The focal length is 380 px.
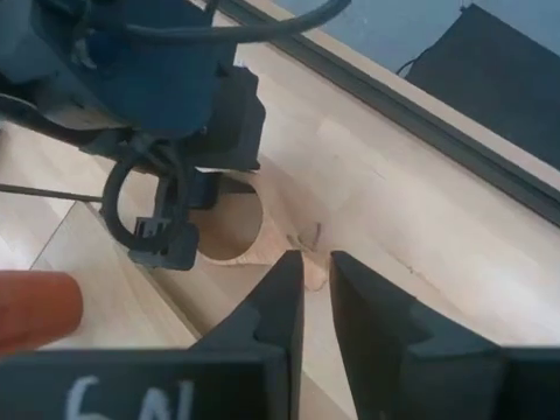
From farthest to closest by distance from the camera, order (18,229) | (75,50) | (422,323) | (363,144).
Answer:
(18,229) > (363,144) > (75,50) > (422,323)

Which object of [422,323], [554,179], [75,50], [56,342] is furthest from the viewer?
[56,342]

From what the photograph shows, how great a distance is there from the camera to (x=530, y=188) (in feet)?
0.996

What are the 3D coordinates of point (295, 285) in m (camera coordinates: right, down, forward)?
(0.003, 0.016, 0.081)

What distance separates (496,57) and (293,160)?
0.483 metres

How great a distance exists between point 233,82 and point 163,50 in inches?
2.72

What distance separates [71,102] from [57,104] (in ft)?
0.040

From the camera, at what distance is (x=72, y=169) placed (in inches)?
19.74

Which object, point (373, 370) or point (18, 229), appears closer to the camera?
point (373, 370)

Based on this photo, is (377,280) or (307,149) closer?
(377,280)

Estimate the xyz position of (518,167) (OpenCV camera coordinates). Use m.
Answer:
(0.190, -0.034, 0.301)

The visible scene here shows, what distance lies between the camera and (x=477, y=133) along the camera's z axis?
0.317 meters

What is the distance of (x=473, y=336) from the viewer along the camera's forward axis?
61mm

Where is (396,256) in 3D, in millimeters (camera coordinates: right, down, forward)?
(106, 42, 347)

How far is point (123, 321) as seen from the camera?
39.7 centimetres

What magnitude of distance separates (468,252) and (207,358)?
33.7 centimetres

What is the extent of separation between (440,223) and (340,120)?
0.446 feet

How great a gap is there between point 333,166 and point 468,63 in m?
0.447

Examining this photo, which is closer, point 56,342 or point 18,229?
point 56,342

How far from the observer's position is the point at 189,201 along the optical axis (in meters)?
0.269

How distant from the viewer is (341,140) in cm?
37.4

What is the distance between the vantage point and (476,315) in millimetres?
319

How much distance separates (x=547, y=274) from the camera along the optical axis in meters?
0.303
